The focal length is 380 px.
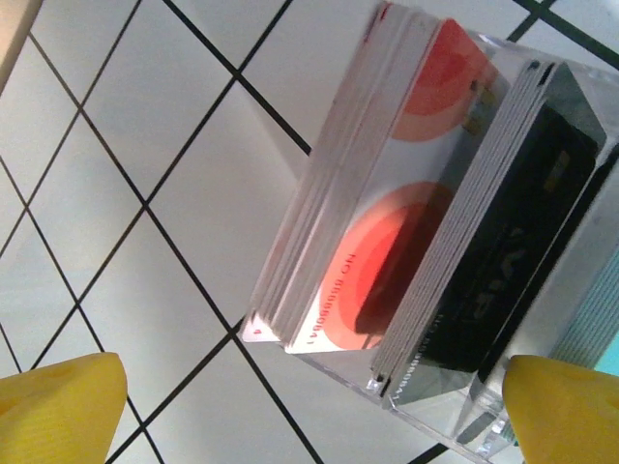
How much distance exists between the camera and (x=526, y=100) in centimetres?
8.7

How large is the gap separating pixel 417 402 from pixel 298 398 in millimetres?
91

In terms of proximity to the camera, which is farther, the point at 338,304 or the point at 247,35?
the point at 247,35

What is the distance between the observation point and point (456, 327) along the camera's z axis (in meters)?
0.105

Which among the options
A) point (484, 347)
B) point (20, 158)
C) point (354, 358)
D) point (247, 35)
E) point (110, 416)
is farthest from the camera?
point (20, 158)

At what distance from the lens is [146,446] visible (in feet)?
0.788

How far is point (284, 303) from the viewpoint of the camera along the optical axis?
0.322 feet

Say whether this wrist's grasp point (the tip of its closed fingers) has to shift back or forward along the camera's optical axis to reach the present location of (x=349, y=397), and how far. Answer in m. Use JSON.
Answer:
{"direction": "forward", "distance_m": 0.082}

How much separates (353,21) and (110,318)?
0.765ft

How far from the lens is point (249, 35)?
0.203m

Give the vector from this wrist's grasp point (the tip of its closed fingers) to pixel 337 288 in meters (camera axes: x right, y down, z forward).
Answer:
(0.006, -0.020, 0.005)

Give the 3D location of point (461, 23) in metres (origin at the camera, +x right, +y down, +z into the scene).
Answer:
(0.063, -0.085, 0.154)

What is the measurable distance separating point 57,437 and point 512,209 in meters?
0.110

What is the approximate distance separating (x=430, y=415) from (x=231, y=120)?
0.173 m

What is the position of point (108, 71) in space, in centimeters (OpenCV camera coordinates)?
(-13.5, -11.1, 25.7)

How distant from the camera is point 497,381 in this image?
107mm

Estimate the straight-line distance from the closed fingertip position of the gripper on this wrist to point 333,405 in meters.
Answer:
0.099

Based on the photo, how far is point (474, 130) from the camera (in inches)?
3.83

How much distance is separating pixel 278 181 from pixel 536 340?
0.438 feet

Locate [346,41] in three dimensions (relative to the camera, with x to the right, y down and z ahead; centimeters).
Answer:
(1.8, -9.0, 17.7)

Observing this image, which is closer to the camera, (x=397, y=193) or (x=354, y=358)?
(x=397, y=193)

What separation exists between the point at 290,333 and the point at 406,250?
0.039 meters

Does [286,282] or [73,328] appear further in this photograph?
[73,328]

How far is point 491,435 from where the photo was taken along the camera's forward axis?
104 mm

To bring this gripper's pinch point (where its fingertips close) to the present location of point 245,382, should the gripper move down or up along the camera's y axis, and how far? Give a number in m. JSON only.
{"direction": "down", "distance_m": 0.045}

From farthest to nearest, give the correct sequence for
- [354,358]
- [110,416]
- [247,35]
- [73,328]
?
1. [73,328]
2. [247,35]
3. [354,358]
4. [110,416]

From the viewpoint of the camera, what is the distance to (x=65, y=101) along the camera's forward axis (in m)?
0.282
